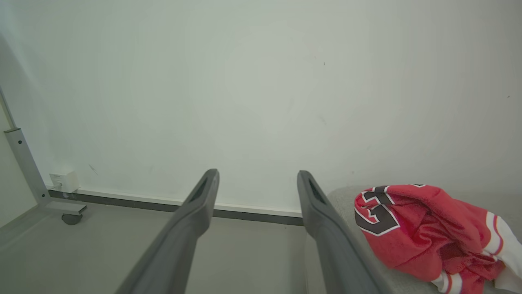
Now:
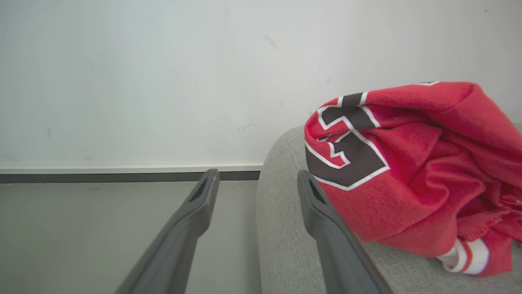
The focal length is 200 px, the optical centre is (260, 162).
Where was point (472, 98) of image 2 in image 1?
[438, 196]
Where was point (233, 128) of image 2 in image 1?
[288, 180]
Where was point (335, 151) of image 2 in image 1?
[371, 214]
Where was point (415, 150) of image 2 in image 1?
[414, 218]
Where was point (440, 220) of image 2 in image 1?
[427, 256]
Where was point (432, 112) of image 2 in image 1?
[421, 200]
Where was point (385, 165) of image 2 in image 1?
[397, 224]
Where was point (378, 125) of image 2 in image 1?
[394, 203]
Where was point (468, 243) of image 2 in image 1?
[450, 275]
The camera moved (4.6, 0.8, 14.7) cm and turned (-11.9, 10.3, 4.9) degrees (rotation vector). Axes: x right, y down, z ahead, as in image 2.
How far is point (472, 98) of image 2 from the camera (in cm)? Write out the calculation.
In image 1: (438, 196)
Lens distortion: too large to triangulate
Estimated depth ≈ 9.5 cm
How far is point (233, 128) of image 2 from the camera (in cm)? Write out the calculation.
In image 1: (288, 180)
Lens distortion: small
Corrected for the turn = (288, 180) rotated by (11.9, -10.3, -4.9) degrees = (251, 137)
Parallax in x = 251 − 233 = 18 px
Pixels from centre = 251 − 260 = -9 px
Depth = (focal length × move right − pixels from centre × move ahead) ÷ parallax = (200 × 4.6 − (-9) × 14.7) ÷ 18 = (920 − (-132.3)) ÷ 18 = 1052.3 ÷ 18 = 58.5 cm
